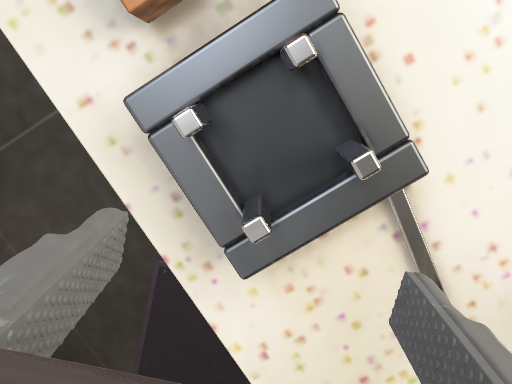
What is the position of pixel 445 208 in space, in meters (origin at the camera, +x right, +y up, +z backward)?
(0.160, -0.014, -0.387)

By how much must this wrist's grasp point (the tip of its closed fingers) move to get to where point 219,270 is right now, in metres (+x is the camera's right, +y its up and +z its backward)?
(-0.034, -0.038, -0.217)

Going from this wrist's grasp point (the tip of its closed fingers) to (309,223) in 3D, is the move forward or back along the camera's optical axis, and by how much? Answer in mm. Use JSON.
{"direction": "forward", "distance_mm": 152}

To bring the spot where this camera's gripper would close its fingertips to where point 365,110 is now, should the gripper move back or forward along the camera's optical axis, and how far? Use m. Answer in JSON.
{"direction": "forward", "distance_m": 0.133}

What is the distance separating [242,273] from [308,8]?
19.2cm

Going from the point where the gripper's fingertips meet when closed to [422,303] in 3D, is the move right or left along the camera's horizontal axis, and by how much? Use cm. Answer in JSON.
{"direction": "right", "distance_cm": 5.6}

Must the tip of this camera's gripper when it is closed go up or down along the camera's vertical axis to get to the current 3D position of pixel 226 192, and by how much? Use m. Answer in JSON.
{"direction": "up", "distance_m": 0.030}

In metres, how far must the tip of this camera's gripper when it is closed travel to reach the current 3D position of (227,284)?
0.228

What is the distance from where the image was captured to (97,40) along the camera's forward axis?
0.357 metres

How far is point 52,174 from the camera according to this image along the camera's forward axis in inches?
47.15

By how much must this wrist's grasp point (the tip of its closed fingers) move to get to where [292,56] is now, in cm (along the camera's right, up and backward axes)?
(1.9, 11.0, -8.5)

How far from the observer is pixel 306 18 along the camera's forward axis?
0.995 ft

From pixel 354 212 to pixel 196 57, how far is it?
6.13 inches

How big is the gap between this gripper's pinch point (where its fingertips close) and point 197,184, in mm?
156

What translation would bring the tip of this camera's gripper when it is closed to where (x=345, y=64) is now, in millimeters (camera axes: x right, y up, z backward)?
(58, 117, -127)

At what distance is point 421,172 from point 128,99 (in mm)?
212

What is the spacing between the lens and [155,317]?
1.023 metres

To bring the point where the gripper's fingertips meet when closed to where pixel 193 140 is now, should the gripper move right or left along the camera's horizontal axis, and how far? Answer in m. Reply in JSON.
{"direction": "left", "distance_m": 0.046}

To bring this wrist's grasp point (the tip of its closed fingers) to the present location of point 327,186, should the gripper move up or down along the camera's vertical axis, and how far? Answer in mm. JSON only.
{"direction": "up", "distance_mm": 35}

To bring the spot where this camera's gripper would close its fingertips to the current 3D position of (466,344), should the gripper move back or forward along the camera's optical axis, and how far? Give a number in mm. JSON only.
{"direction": "back", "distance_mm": 52}
